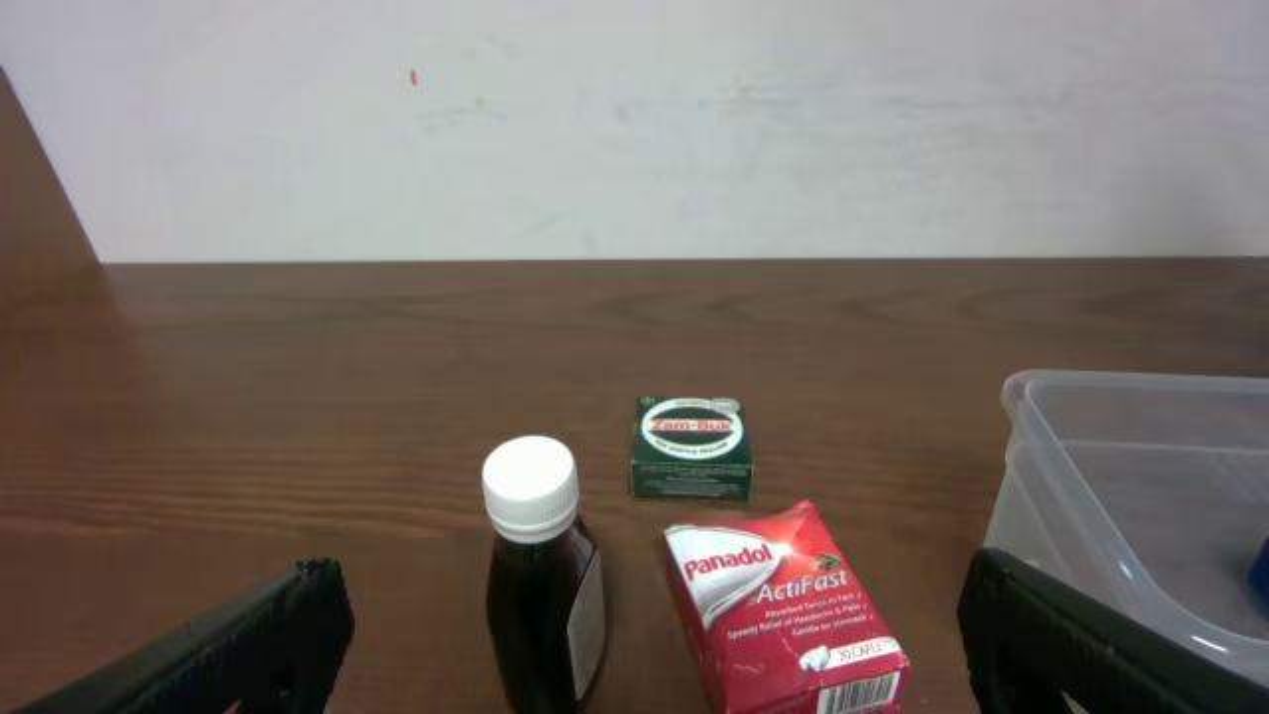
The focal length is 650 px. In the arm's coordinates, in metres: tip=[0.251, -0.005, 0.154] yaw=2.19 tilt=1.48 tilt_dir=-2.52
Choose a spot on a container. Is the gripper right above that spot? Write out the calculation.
Container: pixel (1131, 514)
Spot straight below the gripper: below the image
Offset right in the image ≈ 0.224 m
Offset up in the image ≈ 0.146 m
Image right, in the arm's axes = (cos(yaw), sin(yaw)) = (cos(2.19), sin(2.19)) = (-0.580, 0.814)
Image up, in the arm's axes = (-sin(yaw), cos(yaw)) = (-0.814, -0.580)
Move = offset right · image right + offset up · image up = 0.224 · (-0.580, 0.814) + 0.146 · (-0.814, -0.580) = (-0.249, 0.098) m
New position = tip + move = (0.251, -0.005) + (-0.249, 0.098) = (0.002, 0.093) m
Distance to move = √((-0.249)² + 0.098²) = 0.268 m
Lined up (within 0.02 m)? 0.268 ≥ 0.02, so no
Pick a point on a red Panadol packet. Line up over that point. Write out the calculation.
Red Panadol packet: pixel (800, 653)
Spot straight below the gripper: below the image
Offset right in the image ≈ 0.058 m
Offset up in the image ≈ 0.076 m
Image right, in the arm's axes = (cos(yaw), sin(yaw)) = (cos(2.19), sin(2.19)) = (-0.580, 0.814)
Image up, in the arm's axes = (-sin(yaw), cos(yaw)) = (-0.814, -0.580)
Move = offset right · image right + offset up · image up = 0.058 · (-0.580, 0.814) + 0.076 · (-0.814, -0.580) = (-0.096, 0.003) m
New position = tip + move = (0.251, -0.005) + (-0.096, 0.003) = (0.155, -0.002) m
Distance to move = √((-0.096)² + 0.003²) = 0.096 m
Lined up already (within 0.02 m)? 0.096 ≥ 0.02, so no
